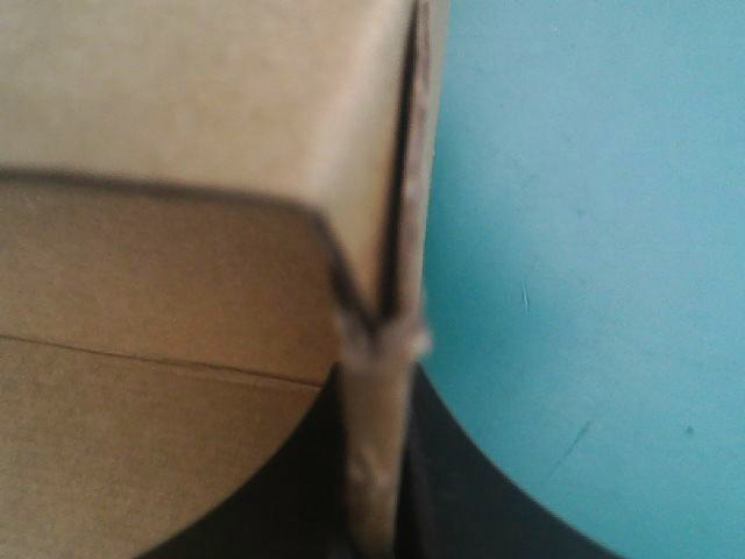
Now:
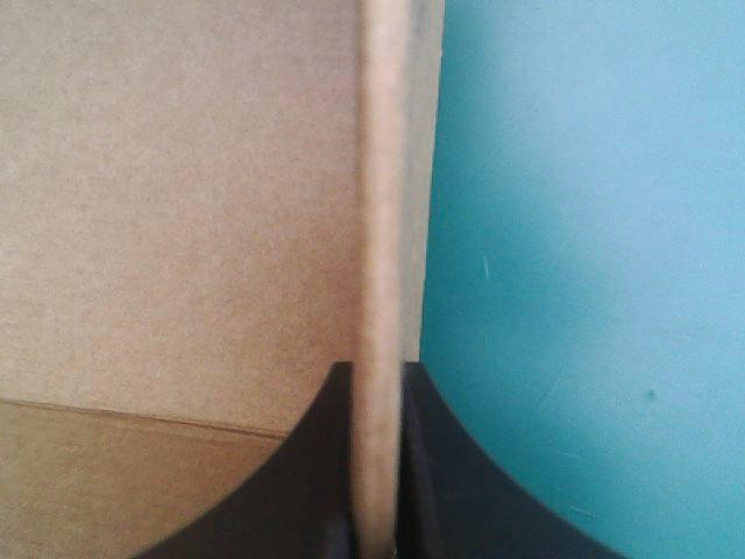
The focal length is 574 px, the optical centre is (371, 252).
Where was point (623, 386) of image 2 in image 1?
[667, 407]
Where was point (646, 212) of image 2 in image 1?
[698, 231]
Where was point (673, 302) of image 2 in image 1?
[721, 322]
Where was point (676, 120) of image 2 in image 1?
[732, 140]
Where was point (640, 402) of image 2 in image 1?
[684, 424]
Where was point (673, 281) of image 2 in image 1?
[722, 301]
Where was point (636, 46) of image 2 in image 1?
[695, 63]
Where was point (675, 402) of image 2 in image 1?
[719, 424]
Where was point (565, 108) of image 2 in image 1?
[621, 122]
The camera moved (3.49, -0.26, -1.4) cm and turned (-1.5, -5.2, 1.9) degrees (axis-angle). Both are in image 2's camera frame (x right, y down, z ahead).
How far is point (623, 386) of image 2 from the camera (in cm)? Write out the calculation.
Same point in image 1: (667, 407)
Lens distortion: small
Without the rotation = (667, 407) rotated by (1.5, 5.2, -1.9) degrees = (739, 388)
Parallax in x = 739 - 623 = 116 px
Pixels from centre = 739 - 371 = 368 px
Depth = (focal length * move right - pixels from centre * move ahead) / parallax = (574 * 3.49 - 368 * (-1.4)) / 116 = (2003.26 - (-515.2)) / 116 = 2518.46 / 116 = 21.7 cm
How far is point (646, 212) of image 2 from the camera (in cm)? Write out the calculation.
Same point in image 1: (698, 231)
Lens distortion: small
Without the rotation = (698, 231) rotated by (1.5, 5.2, -1.9) degrees = (770, 202)
Parallax in x = 770 - 646 = 124 px
Pixels from centre = 770 - 371 = 399 px
Depth = (focal length * move right - pixels from centre * move ahead) / parallax = (574 * 3.49 - 399 * (-1.4)) / 124 = (2003.26 - (-558.6)) / 124 = 2561.86 / 124 = 20.7 cm
